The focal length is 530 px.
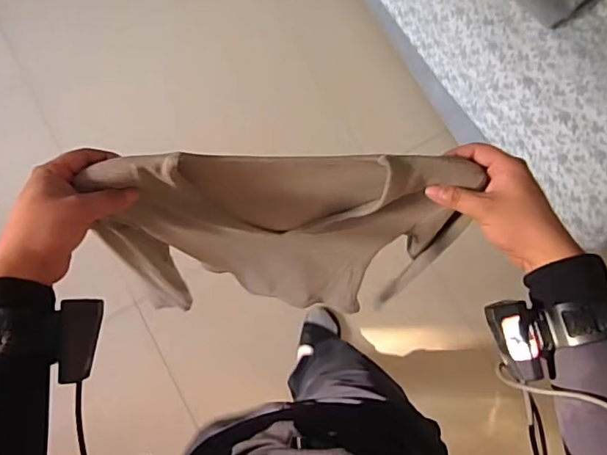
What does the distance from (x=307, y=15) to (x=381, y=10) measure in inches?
17.80

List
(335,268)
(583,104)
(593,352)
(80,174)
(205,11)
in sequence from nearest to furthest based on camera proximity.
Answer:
1. (593,352)
2. (80,174)
3. (335,268)
4. (583,104)
5. (205,11)

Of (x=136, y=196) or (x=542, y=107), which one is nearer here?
(x=136, y=196)

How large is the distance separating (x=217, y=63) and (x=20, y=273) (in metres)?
1.573

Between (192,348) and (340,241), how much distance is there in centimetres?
95.1

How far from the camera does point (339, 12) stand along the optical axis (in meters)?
1.891

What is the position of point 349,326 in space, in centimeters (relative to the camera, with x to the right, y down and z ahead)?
(12.4, 27.3, 146.2)

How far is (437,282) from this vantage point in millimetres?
1454

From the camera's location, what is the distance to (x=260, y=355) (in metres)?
1.535

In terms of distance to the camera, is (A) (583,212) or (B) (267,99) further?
(B) (267,99)

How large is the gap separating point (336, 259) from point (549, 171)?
703mm

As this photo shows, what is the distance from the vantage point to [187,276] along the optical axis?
148.3cm

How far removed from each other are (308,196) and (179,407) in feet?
3.631

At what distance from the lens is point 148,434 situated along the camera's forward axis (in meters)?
1.436

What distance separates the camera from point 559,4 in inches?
45.04

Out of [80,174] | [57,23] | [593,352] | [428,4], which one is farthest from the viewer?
[57,23]

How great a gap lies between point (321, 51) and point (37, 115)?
96.9 cm

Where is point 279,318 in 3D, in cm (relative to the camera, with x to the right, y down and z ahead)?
(-7.2, 26.5, 155.1)

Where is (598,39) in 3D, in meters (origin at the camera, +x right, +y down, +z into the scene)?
(0.624, -0.397, 1.149)

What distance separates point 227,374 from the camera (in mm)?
1512

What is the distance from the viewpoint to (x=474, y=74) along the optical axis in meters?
1.252

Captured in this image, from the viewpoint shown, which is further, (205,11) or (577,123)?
(205,11)

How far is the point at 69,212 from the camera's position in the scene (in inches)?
17.56
